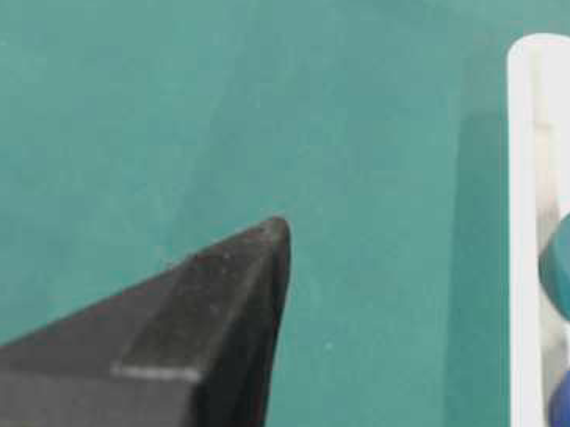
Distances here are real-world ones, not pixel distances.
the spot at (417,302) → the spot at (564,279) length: 6.3 cm
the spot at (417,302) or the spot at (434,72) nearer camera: the spot at (417,302)
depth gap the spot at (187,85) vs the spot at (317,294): 7.3 cm
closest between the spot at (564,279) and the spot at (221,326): the spot at (221,326)
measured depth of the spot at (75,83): 46.3 cm
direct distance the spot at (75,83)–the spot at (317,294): 15.2 cm
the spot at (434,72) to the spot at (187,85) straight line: 13.8 cm
